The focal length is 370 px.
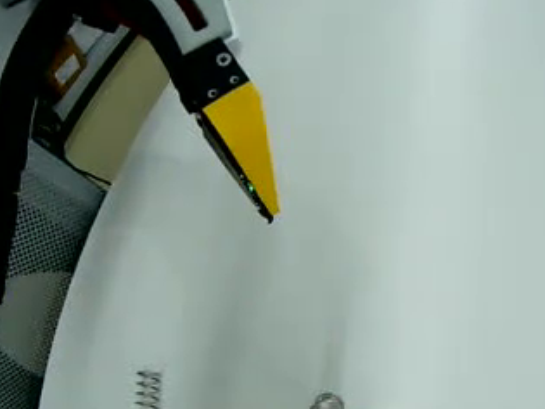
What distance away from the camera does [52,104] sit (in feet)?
4.34

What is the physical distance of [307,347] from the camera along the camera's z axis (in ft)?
0.68

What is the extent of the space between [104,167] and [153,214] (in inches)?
46.74

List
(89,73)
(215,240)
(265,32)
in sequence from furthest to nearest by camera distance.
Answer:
(89,73) → (265,32) → (215,240)

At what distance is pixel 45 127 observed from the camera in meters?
1.26

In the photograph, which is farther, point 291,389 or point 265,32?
point 265,32

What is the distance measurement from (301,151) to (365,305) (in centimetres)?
12.1

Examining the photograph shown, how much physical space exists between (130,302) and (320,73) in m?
0.24

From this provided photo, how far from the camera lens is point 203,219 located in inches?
10.07

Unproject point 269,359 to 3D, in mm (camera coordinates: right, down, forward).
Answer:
(-4, 93, 206)

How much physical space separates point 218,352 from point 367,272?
0.11 metres

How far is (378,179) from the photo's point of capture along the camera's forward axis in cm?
24.9

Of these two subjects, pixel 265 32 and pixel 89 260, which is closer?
pixel 89 260

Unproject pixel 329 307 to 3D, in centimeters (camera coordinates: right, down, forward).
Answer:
(3.4, 6.3, 21.5)

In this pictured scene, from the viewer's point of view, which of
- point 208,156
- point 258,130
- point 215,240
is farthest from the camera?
point 208,156

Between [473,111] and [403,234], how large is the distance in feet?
0.44

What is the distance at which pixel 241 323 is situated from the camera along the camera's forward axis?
0.22 meters

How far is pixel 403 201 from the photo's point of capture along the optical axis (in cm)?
23.8

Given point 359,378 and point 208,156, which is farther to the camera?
point 208,156

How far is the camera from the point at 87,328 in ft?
0.77

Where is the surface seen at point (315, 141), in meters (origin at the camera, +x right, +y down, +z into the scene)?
(0.032, -0.048, 0.271)

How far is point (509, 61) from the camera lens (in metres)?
0.29

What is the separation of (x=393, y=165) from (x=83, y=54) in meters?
1.65
